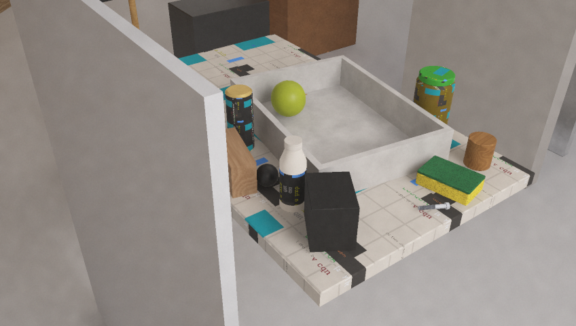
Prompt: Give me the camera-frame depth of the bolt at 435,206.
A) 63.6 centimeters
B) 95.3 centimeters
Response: B

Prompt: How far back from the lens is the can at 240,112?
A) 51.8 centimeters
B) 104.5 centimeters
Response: B

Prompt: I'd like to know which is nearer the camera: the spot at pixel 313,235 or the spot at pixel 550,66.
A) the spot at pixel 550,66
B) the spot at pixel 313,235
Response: B

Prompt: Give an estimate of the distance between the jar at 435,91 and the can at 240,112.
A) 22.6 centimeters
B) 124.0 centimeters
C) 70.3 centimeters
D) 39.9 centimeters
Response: D

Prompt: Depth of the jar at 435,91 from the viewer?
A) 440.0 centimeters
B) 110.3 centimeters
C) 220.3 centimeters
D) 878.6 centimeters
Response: B

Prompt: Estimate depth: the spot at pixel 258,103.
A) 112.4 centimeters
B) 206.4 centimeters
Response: A

